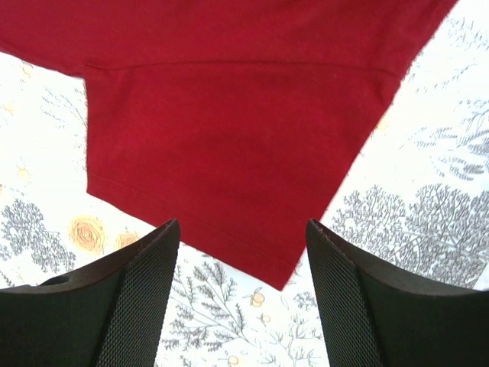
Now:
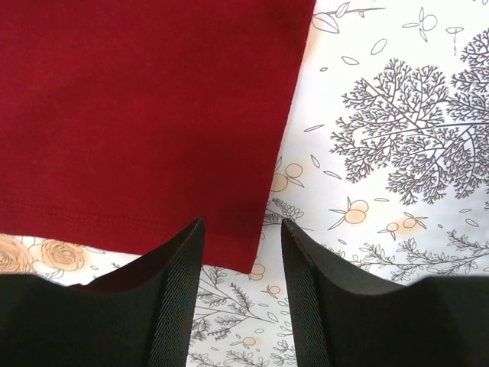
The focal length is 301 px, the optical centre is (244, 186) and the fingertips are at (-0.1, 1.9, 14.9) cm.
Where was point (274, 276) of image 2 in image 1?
[269, 307]
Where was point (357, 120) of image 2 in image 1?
[349, 213]
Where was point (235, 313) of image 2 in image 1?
[231, 331]
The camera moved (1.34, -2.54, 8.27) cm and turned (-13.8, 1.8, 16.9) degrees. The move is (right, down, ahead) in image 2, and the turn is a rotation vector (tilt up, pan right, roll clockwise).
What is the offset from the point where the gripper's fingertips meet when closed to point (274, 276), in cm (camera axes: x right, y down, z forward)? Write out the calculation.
Same point in image 1: (269, 307)
Lens distortion: small
Corrected for the turn = (269, 307) rotated by (13.8, -1.8, -16.9) degrees = (280, 219)
Disparity in y = 219 − 276 = -57 px
Pixels from centre = 219 − 186 = 33 px
Depth = (focal length × move down − pixels from centre × move ahead) ÷ disparity = (301 × (-2.54) − 33 × 8.27) ÷ (-57) = (-764.54 − 272.91) ÷ (-57) = -1037.45 ÷ (-57) = 18.2 cm
Right of the camera = (x − centre x) × depth ÷ focal length = (274 − 244) × 18.2 ÷ 301 = 1.8 cm
Down from the camera = (y − centre y) × depth ÷ focal length = (276 − 186) × 18.2 ÷ 301 = 5.4 cm
From the fingertips = (right, down, depth) − fingertips = (1.8, 5.4, 18.2) − (-0.1, 1.9, 14.9) = (1.9, 3.5, 3.3) cm
Between the fingers? no
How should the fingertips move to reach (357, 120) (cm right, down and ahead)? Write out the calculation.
Same point in image 1: (349, 213)
Lens distortion: small
Corrected for the turn = (349, 213) rotated by (13.8, -1.8, -16.9) degrees = (333, 110)
Disparity in x = 333 − 357 = -24 px
Pixels from centre = 333 − 244 = 89 px
Depth = (focal length × move right − pixels from centre × move ahead) ÷ disparity = (301 × 1.34 − 89 × 8.27) ÷ (-24) = (403.34 − 736.03) ÷ (-24) = -332.69 ÷ (-24) = 13.9 cm
Right of the camera = (x − centre x) × depth ÷ focal length = (357 − 244) × 13.9 ÷ 301 = 5.2 cm
Down from the camera = (y − centre y) × depth ÷ focal length = (120 − 186) × 13.9 ÷ 301 = -3.0 cm
From the fingertips = (right, down, depth) − fingertips = (5.2, -3.0, 13.9) − (-0.1, 1.9, 14.9) = (5.3, -4.9, -1.0) cm
Between the fingers? no
